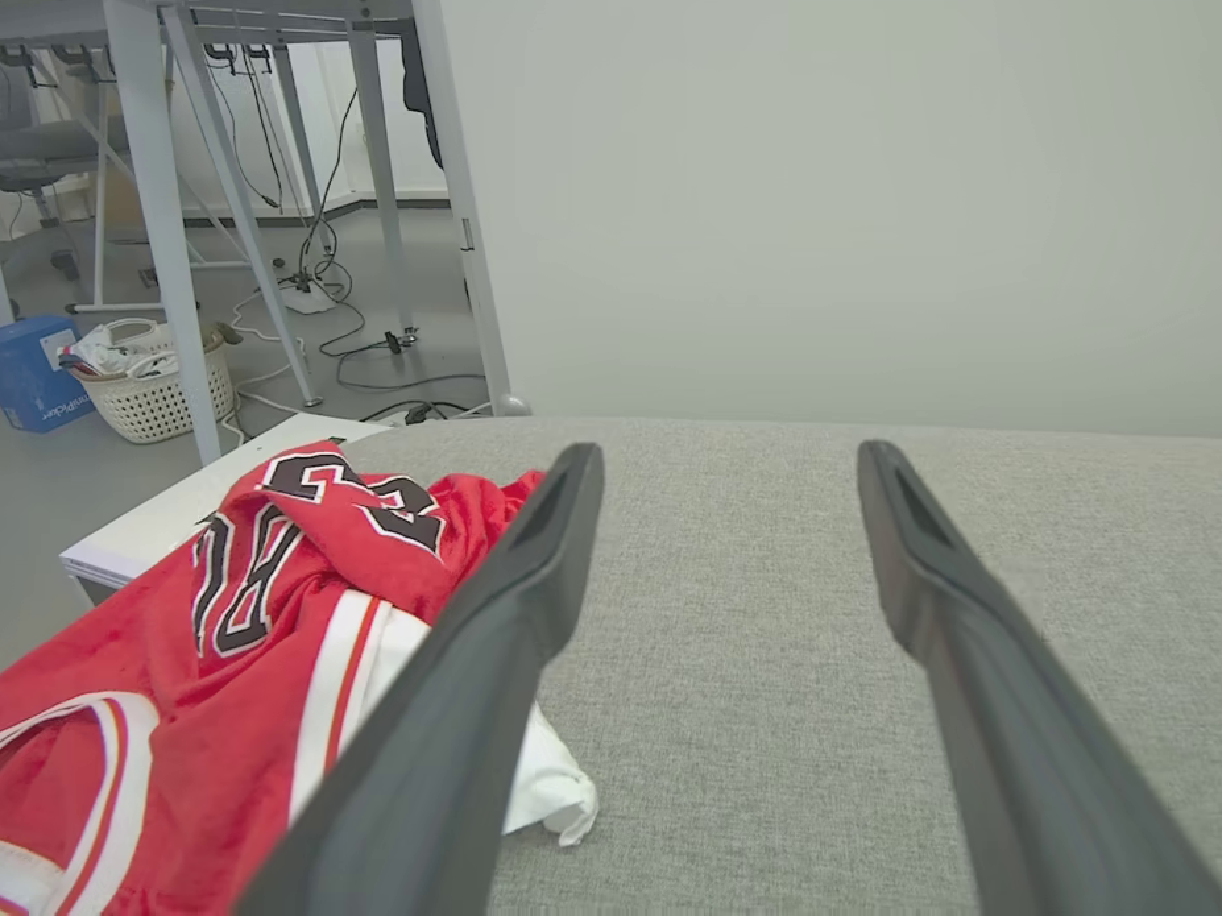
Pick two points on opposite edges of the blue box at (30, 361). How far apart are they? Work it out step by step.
Real span ≈ 22.3 cm
Edge pixels: (16, 321), (54, 427)
Span in the image = sqrt((54 - 16)^2 + (427 - 321)^2) = 113 px
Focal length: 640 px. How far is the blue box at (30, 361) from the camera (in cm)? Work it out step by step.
Distance from the camera = focal length * real span / span in the image = 640 * 22.3 / 113 = 126.3 cm
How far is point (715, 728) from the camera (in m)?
0.26
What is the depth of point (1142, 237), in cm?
57.9
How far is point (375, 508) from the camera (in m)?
0.28
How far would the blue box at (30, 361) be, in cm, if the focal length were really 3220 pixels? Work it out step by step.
Distance from the camera = focal length * real span / span in the image = 3220 * 22.3 / 113 = 635.5 cm
